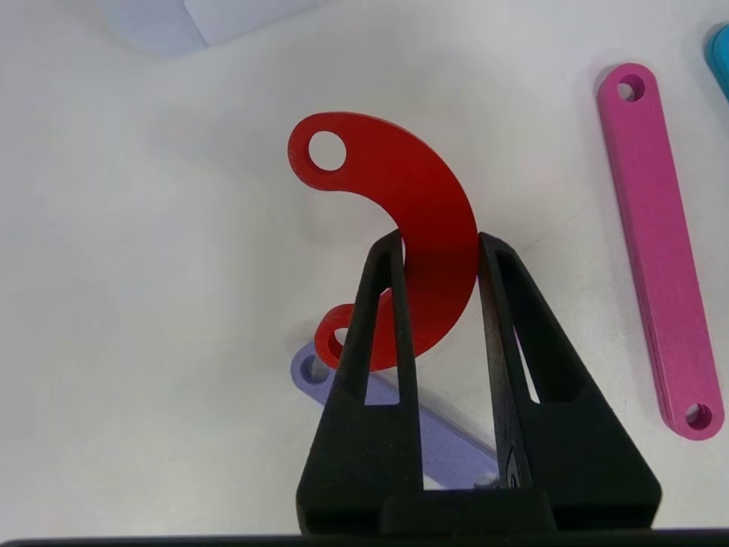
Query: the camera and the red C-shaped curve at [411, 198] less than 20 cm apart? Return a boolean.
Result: true
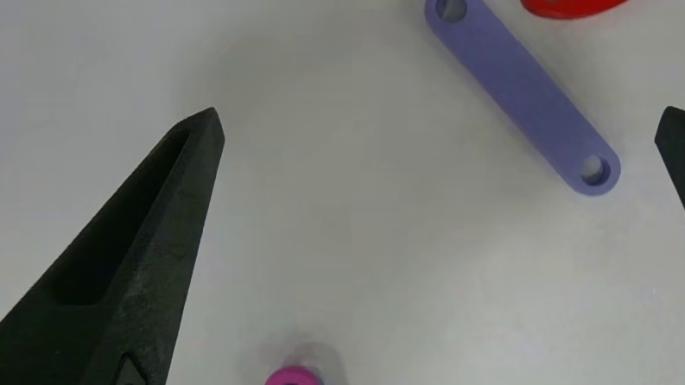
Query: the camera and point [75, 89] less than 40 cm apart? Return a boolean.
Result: true
